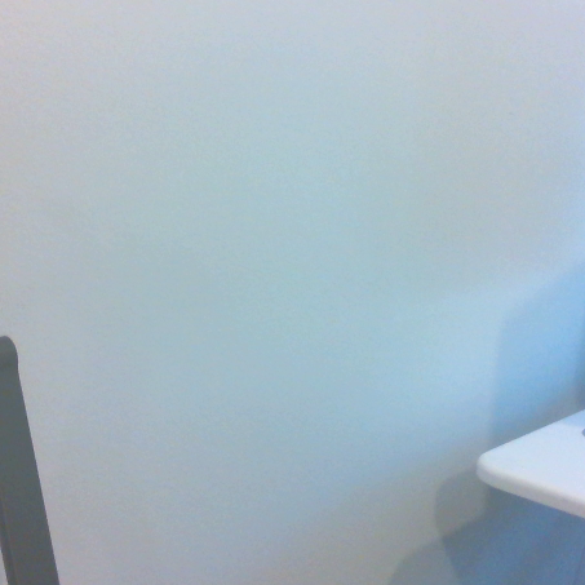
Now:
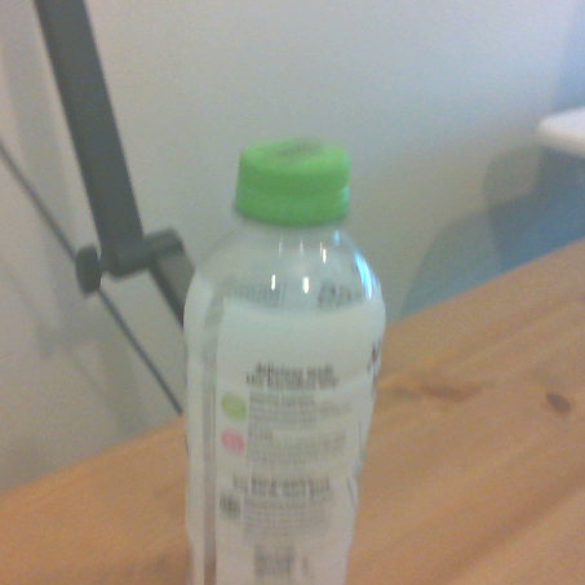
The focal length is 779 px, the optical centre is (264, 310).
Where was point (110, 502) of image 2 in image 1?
out of view
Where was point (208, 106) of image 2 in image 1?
[149, 493]
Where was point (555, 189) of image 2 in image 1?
[506, 505]
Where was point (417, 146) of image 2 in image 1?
[363, 491]
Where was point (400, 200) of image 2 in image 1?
[352, 545]
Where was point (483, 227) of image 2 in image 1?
[440, 556]
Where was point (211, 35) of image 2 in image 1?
[150, 428]
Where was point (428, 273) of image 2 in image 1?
out of view
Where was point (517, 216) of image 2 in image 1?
[472, 538]
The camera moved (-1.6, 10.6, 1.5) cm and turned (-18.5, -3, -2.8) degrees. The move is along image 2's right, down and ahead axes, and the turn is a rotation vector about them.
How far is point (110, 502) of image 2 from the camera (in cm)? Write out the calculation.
Match in image 1: out of view, so can't triangulate
Estimated depth ≈ 37.3 cm
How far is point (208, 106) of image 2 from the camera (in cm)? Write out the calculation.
Match in image 1: (149, 493)
Lens distortion: small
Corrected for the turn = (149, 493) rotated by (18.5, 3, 2.8) degrees = (190, 233)
Parallax in y = 233 − 106 = 127 px
Pixels from centre = 233 − 310 = -77 px
Depth = (focal length × move down − pixels from centre × move ahead) ÷ parallax = (779 × 10.6 − (-77) × 1.5) ÷ 127 = (8257.4 − (-115.5)) ÷ 127 = 8372.9 ÷ 127 = 65.9 cm
